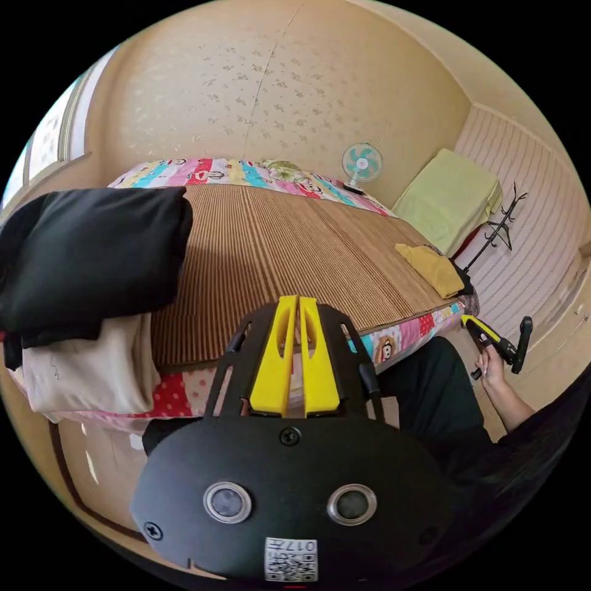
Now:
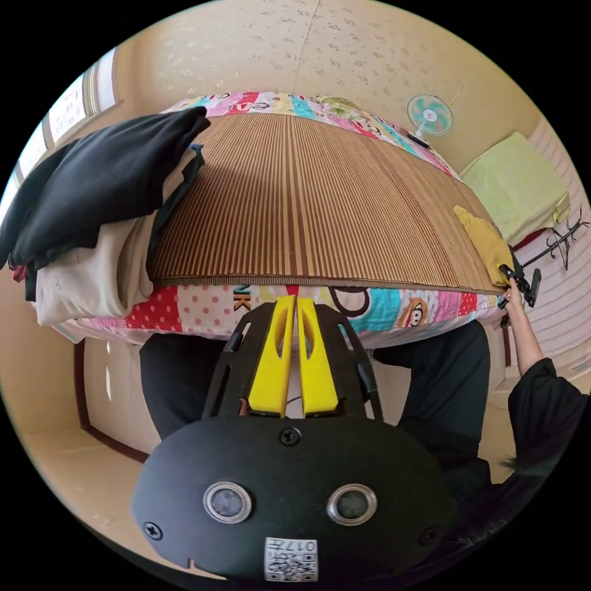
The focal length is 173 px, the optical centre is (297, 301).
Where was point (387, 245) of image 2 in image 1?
[349, 299]
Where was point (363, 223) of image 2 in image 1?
[327, 285]
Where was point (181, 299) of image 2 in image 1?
[189, 384]
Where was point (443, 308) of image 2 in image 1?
[406, 336]
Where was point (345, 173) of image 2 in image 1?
[301, 241]
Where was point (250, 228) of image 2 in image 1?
[238, 308]
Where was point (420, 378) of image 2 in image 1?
[407, 400]
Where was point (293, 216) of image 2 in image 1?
[271, 292]
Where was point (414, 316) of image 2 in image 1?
[385, 351]
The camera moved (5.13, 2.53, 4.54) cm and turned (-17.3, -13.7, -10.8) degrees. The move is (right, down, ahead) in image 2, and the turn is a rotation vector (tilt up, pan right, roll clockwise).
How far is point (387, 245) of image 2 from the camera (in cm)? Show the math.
Match in image 1: (349, 299)
Lens distortion: too large to triangulate
Estimated depth ≈ 30.6 cm
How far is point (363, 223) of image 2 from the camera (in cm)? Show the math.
Match in image 1: (327, 285)
Lens distortion: too large to triangulate
Estimated depth ≈ 31.5 cm
